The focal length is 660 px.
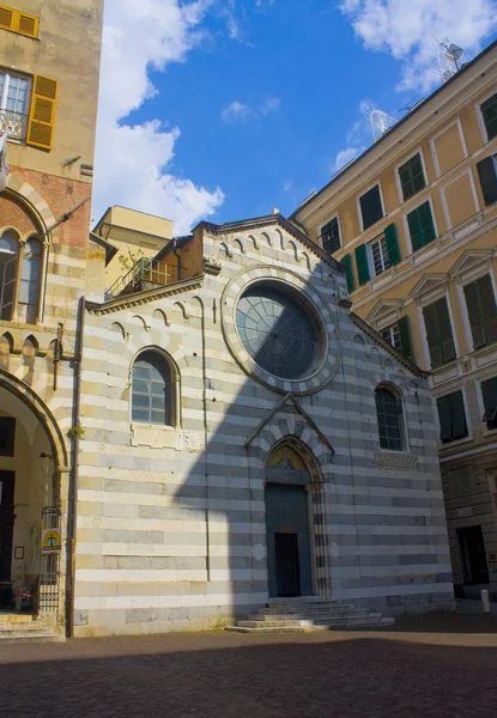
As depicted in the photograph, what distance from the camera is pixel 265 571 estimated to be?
17.5m

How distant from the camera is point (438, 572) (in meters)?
20.8

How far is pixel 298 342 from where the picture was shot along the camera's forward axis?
21391mm

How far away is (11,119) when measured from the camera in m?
18.5

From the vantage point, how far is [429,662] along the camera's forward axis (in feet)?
33.3

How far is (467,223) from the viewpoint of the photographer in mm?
25578

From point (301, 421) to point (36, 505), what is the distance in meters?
7.93

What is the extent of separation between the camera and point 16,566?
18906 millimetres

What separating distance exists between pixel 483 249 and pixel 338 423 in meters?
9.37

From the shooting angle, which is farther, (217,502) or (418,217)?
(418,217)

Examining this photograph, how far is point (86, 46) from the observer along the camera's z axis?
2025cm

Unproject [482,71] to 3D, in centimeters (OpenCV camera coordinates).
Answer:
(911, -1123, 2570)

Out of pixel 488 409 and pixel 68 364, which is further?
pixel 488 409

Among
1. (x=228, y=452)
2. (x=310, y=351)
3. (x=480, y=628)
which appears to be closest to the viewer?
(x=480, y=628)

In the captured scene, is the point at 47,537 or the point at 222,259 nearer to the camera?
the point at 47,537

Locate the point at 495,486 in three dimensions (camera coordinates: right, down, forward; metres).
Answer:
(8.80, 4.55, 23.52)

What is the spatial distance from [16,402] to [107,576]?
17.1ft

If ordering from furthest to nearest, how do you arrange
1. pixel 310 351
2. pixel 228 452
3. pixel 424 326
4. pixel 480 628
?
pixel 424 326, pixel 310 351, pixel 228 452, pixel 480 628

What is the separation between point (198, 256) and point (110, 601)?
33.6 feet

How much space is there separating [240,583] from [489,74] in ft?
69.4

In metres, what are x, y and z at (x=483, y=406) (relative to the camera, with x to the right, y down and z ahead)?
(8.59, 1.73, 24.12)

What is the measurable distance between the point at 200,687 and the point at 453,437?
18.8 m

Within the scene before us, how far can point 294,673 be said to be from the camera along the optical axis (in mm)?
9359
